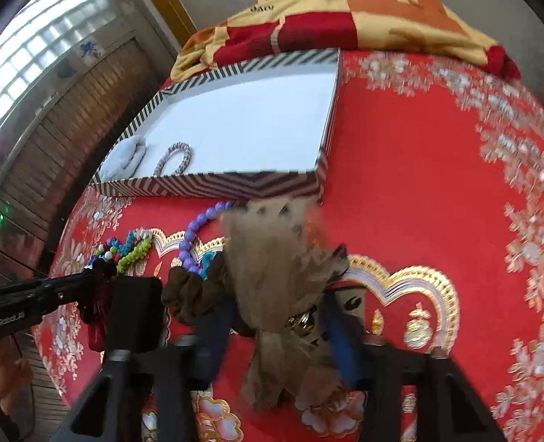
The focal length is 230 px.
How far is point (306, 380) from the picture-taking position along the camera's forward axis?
0.104m

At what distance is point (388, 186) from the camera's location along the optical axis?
15.2cm

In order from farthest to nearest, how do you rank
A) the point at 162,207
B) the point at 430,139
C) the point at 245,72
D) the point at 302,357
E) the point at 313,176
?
the point at 245,72
the point at 162,207
the point at 430,139
the point at 313,176
the point at 302,357

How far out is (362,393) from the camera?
0.093 m

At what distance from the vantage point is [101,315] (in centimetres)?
15.0

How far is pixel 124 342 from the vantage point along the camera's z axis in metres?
0.125

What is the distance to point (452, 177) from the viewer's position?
138 mm

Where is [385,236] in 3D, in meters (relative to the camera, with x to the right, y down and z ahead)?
(0.074, 0.009, 0.135)

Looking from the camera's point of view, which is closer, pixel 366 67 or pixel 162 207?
pixel 162 207

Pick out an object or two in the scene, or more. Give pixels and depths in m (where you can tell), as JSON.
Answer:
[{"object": "brown gauze bow clip", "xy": [273, 272], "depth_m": 0.085}, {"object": "patterned blanket", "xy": [347, 16]}]

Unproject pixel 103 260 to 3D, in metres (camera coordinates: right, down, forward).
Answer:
(-0.153, 0.033, 0.164)

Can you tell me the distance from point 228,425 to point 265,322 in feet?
0.307

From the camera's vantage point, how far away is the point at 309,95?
23.9 cm

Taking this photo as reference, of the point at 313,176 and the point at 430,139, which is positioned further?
the point at 430,139

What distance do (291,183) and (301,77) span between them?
0.707ft

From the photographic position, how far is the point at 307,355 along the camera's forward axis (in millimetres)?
109

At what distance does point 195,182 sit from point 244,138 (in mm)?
84

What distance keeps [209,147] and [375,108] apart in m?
0.184
